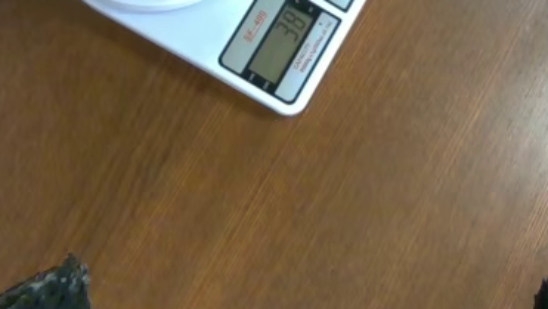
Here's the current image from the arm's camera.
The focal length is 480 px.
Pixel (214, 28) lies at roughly 12.1 in from the camera.
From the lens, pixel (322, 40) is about 12.2 in away.
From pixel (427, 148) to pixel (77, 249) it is 9.2 in.
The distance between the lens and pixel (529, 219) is 12.1 in.
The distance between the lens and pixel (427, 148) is 12.4 in.
